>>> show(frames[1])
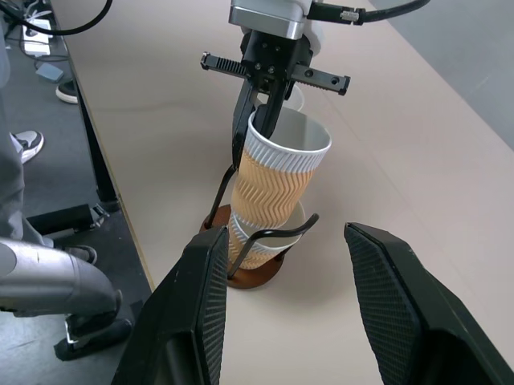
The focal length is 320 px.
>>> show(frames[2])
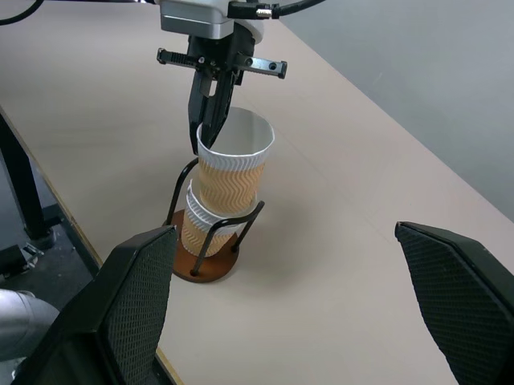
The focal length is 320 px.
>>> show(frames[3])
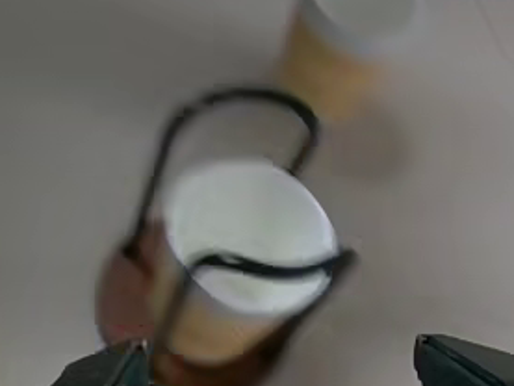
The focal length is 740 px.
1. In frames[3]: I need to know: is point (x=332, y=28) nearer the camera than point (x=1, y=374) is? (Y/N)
N
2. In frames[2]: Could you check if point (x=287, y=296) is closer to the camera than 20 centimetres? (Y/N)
N
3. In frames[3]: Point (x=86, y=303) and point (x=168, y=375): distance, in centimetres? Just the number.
5.5
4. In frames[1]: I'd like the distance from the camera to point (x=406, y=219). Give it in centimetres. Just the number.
46.6
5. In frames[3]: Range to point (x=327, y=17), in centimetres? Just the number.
40.0
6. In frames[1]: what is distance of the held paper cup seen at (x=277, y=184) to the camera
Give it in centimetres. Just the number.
24.4
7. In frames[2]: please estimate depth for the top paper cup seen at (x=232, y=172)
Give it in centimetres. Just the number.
27.3
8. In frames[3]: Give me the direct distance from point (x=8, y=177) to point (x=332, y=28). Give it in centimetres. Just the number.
18.9
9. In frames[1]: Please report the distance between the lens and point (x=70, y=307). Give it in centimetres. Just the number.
51.2
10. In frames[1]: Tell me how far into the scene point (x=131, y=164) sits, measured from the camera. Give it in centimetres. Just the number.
38.7
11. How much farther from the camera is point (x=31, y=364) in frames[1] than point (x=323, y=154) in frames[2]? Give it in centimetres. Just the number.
26.8
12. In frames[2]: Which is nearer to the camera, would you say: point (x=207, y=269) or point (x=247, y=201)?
point (x=247, y=201)
